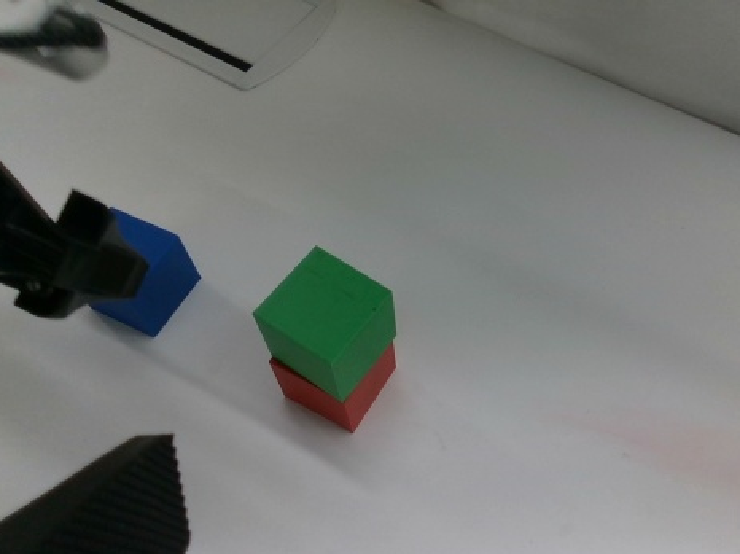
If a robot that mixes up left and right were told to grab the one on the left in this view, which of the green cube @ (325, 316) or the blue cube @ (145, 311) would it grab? the green cube
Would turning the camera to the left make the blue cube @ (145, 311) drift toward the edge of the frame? no
